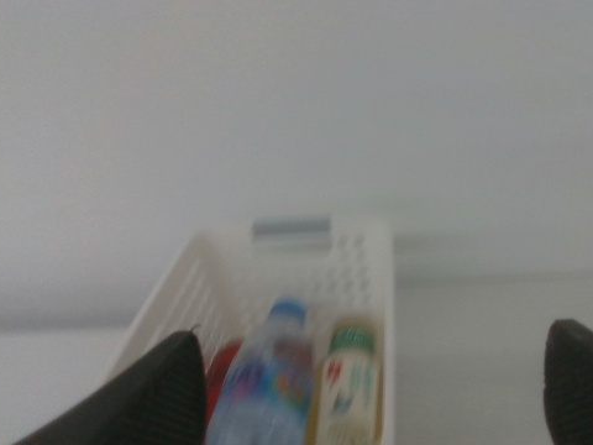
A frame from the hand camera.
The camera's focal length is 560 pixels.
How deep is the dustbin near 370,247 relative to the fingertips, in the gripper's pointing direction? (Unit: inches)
14.7
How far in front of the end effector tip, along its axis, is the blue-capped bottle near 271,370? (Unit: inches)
10.6
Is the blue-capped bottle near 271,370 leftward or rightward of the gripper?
left
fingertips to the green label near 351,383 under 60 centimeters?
yes
